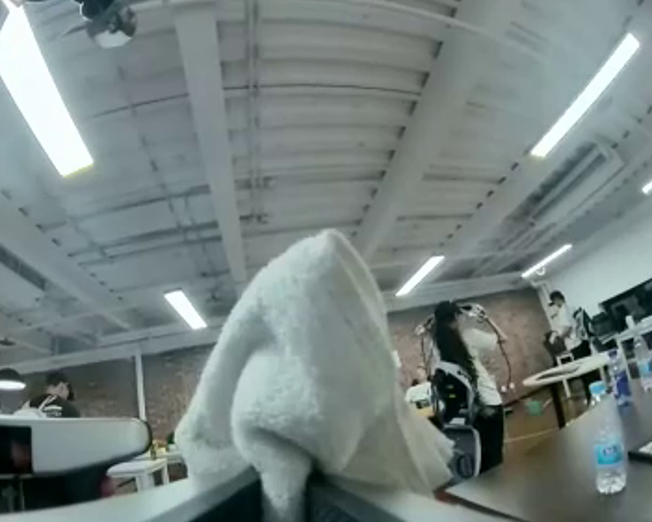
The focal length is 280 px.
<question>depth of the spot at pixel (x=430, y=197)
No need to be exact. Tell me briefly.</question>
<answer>It's roughly 329 cm from the lens.</answer>
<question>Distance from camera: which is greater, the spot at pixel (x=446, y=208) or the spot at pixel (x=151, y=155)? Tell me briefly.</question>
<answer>The spot at pixel (x=446, y=208), by depth.</answer>
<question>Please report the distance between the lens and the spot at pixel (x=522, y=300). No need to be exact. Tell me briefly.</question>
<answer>I'd estimate 539 cm.</answer>
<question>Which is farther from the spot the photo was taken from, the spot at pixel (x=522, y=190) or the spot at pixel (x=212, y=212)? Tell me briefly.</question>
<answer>The spot at pixel (x=522, y=190) lies farther out.</answer>
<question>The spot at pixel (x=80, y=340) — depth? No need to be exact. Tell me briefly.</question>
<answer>It's about 349 cm away.</answer>
